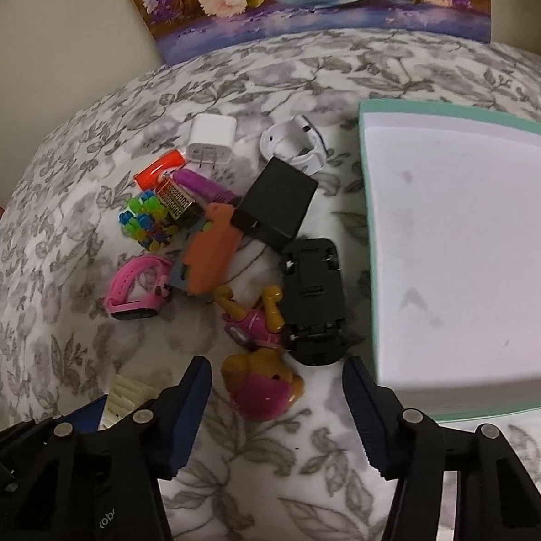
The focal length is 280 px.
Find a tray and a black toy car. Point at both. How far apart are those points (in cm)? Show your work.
Tray: pixel (505, 251), depth: about 14.5 cm
Black toy car: pixel (312, 307), depth: about 15.1 cm
Offset across the image: about 14.4 cm
Depth offset = 15.1 - 14.5 = 0.6 cm
Total distance = sqrt(offset across the image^2 + depth offset^2) = sqrt(14.4^2 + 0.6^2) = 14.4 cm
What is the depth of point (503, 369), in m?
0.126
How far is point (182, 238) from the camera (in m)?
0.221
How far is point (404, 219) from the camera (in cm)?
17.3
